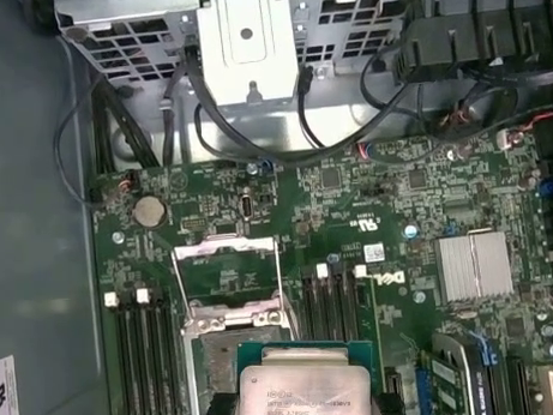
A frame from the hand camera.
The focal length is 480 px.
Q1. From this vantage point, how far off is the cpu cover seen at (226, 247)?
[1] 0.212m
[2] 0.317m
A1. 2

Q2. What's the camera's distance to the silver heat sink seen at (475, 268)?
[1] 0.306m
[2] 1.332m
[3] 0.639m
A2. 1

Q3. How far from the camera would you say the spot at (343, 91) is?
[1] 0.343m
[2] 0.156m
[3] 0.071m
A3. 1

Q4. The spot at (102, 97) is less than 0.17m from camera, true?
[1] No
[2] Yes
A4. 1

Q5. Distance between the spot at (271, 160) and the silver heat sink seen at (475, 268) please
[1] 0.236m
[2] 0.593m
[3] 0.149m
[4] 0.374m
A5. 3

Q6. Depth estimate for the spot at (204, 228), please.
[1] 0.181m
[2] 0.319m
[3] 0.103m
A6. 2

